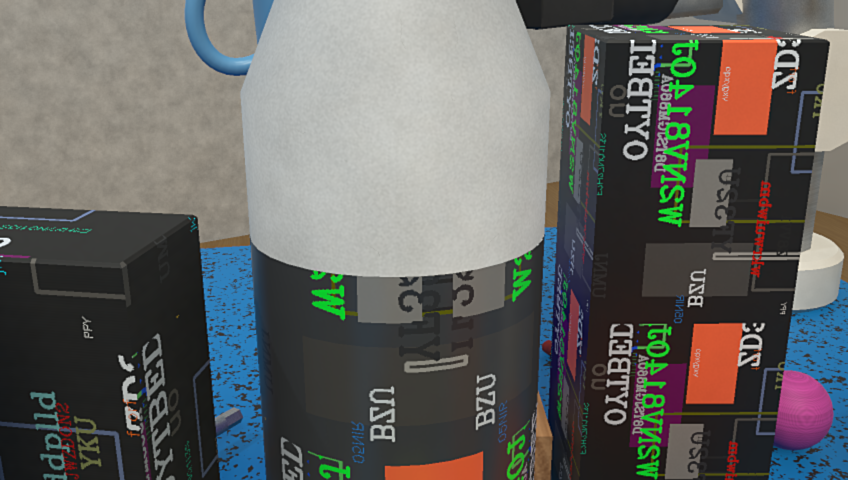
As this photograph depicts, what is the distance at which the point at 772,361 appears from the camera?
0.956ft

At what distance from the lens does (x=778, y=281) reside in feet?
0.927

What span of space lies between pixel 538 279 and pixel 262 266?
0.223 feet

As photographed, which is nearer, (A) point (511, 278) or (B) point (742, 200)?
(A) point (511, 278)

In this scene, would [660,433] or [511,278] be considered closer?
[511,278]

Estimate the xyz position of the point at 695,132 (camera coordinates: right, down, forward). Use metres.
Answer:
(0.085, -0.034, 0.267)

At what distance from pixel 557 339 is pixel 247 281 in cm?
31.8

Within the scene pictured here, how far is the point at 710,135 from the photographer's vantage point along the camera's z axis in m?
0.267

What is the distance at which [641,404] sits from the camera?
11.65 inches

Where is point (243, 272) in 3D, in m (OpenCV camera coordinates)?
(-0.133, 0.024, 0.628)

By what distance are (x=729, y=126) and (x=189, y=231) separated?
0.548 feet

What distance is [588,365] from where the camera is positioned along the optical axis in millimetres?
291

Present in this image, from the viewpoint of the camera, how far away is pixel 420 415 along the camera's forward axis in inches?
7.79

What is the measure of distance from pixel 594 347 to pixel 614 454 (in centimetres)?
4.3

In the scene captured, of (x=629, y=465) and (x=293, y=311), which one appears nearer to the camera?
(x=293, y=311)

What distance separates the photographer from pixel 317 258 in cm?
19.0

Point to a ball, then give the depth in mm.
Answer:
(802, 412), 378 mm

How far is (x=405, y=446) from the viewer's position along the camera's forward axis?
20.0 cm
